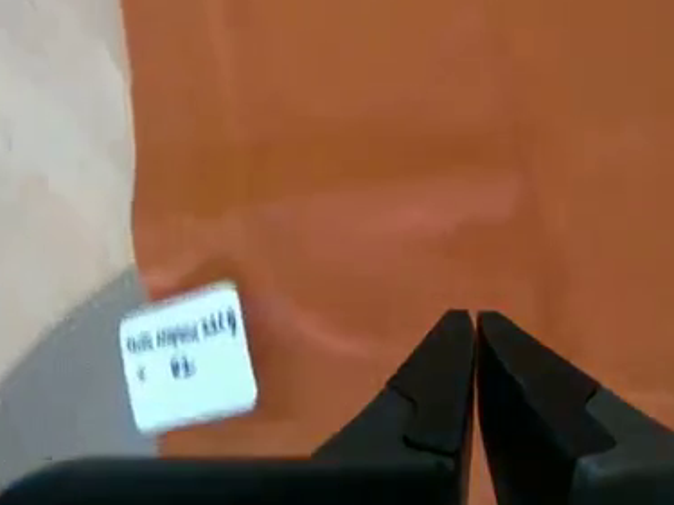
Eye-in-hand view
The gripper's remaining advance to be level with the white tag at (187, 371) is 2.5 inches.
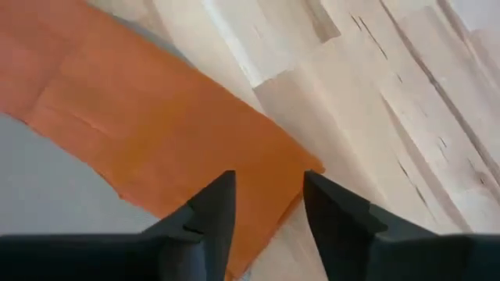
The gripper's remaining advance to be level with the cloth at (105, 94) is 4.6 inches.
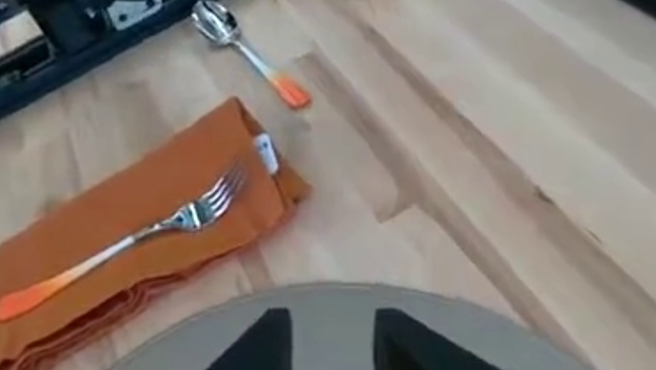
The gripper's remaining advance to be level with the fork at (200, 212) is 10.6 inches.
